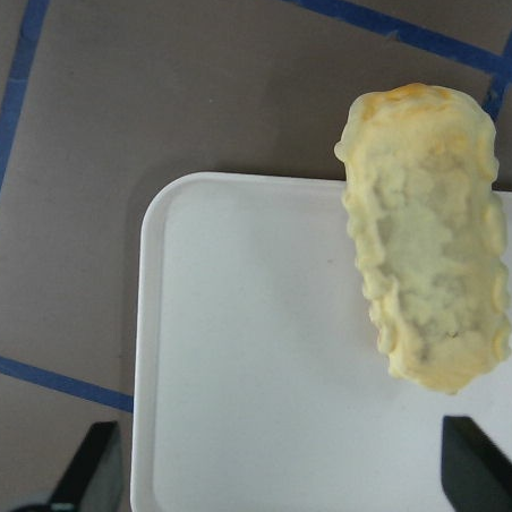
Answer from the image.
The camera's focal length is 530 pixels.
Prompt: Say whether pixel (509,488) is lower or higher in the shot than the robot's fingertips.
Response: lower

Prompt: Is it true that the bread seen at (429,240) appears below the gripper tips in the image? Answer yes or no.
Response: no

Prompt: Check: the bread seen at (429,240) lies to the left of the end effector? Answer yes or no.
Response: no

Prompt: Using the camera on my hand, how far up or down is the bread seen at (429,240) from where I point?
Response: up by 4.9cm

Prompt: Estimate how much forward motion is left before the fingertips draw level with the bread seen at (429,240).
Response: 7.9cm

